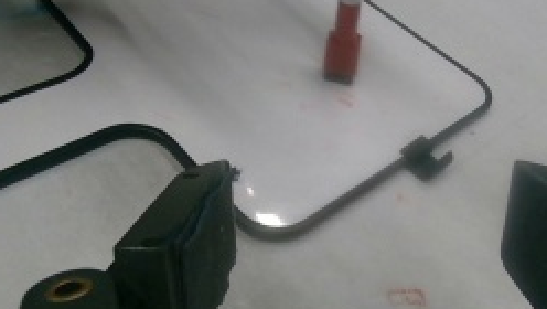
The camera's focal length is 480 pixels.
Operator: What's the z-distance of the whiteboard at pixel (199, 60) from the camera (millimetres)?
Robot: 241 millimetres.
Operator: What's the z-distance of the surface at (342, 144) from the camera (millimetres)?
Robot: 211 millimetres.
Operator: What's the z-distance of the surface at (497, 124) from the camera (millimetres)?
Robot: 235 millimetres.
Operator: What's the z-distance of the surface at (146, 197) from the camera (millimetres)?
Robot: 188 millimetres.
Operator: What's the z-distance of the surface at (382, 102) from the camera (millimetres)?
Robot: 233 millimetres.
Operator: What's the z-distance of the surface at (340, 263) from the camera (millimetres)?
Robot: 174 millimetres.
